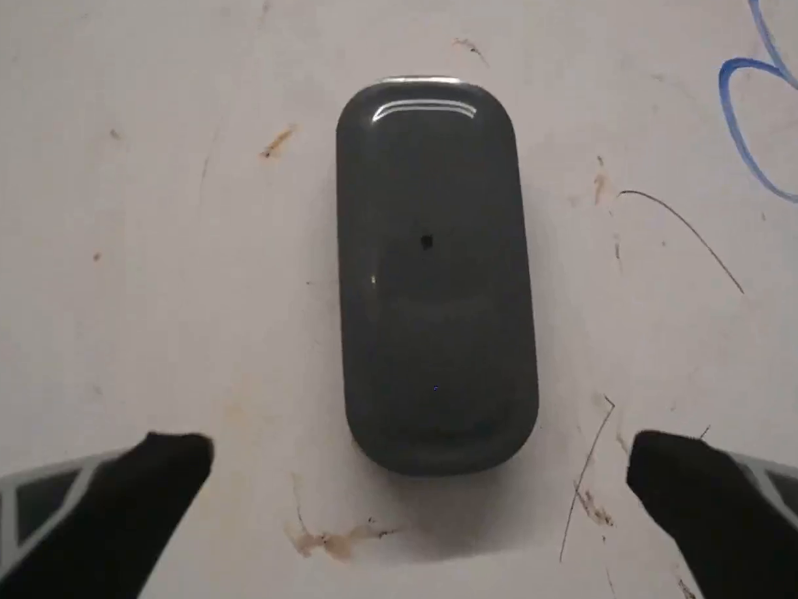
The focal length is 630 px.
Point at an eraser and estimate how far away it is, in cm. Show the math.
Pixel: (435, 287)
Edges: (421, 78), (446, 476)
Size in the image = √((446 - 421)² + (476 - 78)²) = 399 px
True size ≈ 12.8 cm
Distance = focal length × true size / size in the image = 630 × 12.8 / 399 = 20.2 cm
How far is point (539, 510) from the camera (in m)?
0.21
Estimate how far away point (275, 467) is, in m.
0.20
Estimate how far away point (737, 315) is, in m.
0.23
